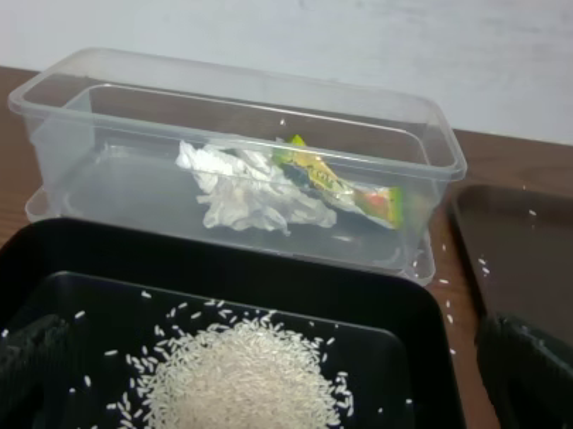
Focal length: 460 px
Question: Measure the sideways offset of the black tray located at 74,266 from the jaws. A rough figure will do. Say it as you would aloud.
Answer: left fourteen centimetres

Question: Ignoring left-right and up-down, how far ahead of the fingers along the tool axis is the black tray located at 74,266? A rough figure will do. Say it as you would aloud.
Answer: nineteen centimetres

